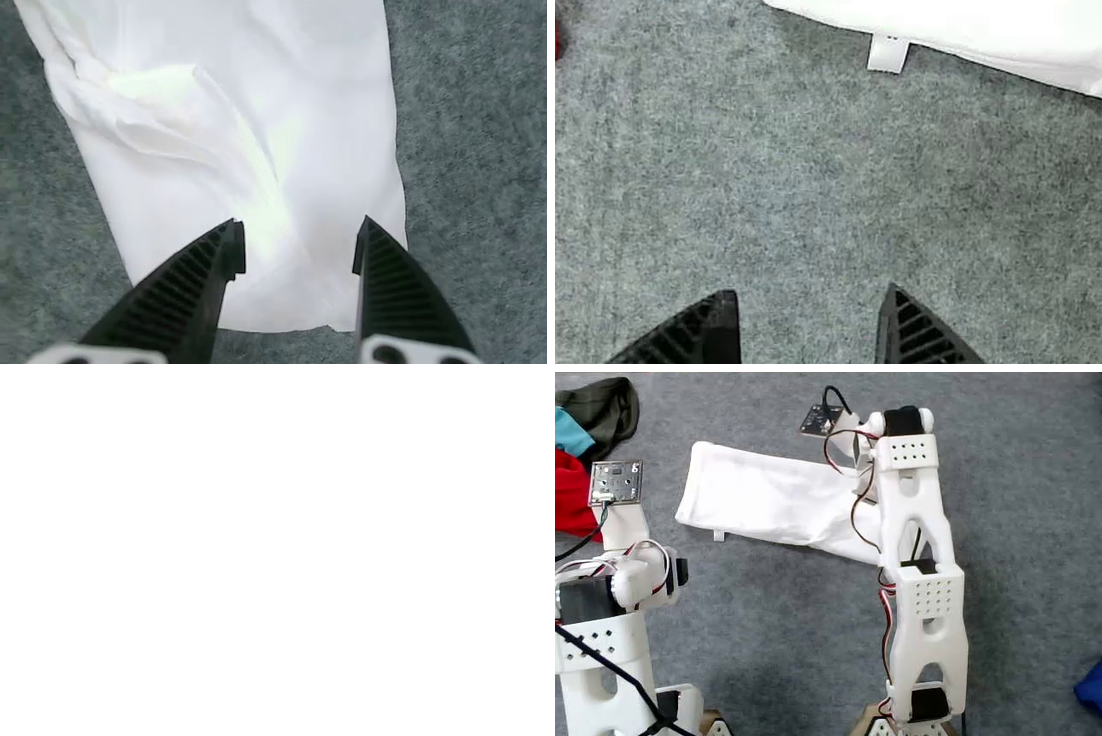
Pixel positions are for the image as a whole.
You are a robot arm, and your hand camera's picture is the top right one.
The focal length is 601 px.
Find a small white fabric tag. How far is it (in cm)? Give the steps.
Pixel: (887, 52)
Edge pixels: (869, 52), (905, 56)
Apparent size = √((905 - 869)² + (56 - 52)²) = 36 px
Real size ≈ 1.4 cm
Depth = focal length · real size / apparent size = 601 · 1.4 / 36 = 23.4 cm
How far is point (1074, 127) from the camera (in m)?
0.243
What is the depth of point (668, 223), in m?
0.251
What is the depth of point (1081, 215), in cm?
24.2
